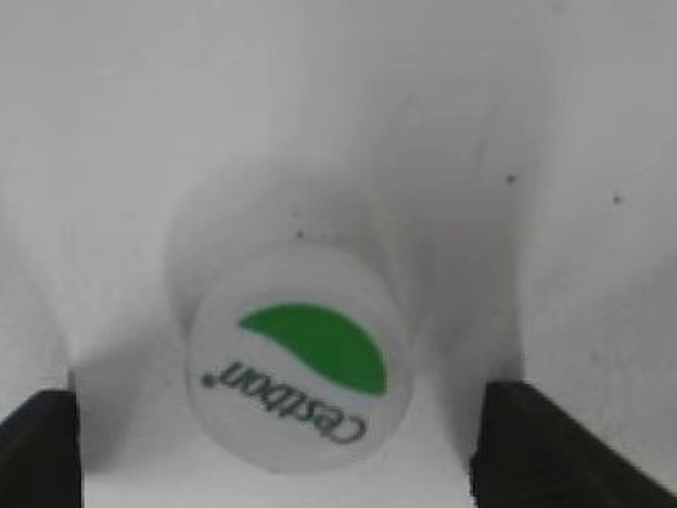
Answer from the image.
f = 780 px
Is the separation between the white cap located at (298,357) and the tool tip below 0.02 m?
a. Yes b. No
b
